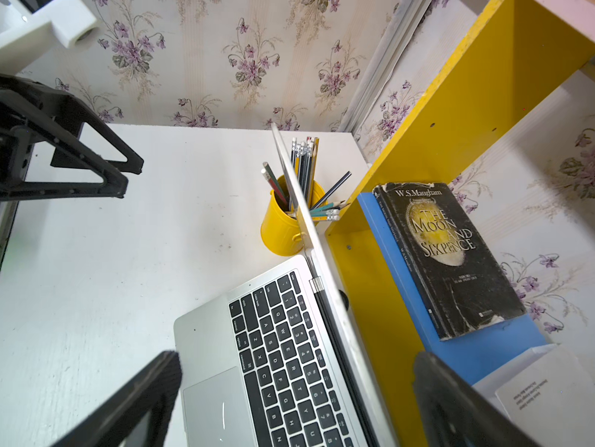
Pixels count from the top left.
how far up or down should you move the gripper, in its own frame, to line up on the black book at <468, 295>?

Down by 14.2cm

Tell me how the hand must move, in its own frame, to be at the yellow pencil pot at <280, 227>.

Left by 2.0cm, then down by 10.1cm, then forward by 29.8cm

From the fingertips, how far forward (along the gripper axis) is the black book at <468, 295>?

Around 19.7cm

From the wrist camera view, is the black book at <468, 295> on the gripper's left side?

No

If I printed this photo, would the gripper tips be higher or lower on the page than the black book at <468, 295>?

Lower

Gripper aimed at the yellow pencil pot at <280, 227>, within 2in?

No

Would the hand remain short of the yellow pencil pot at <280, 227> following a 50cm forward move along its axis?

No

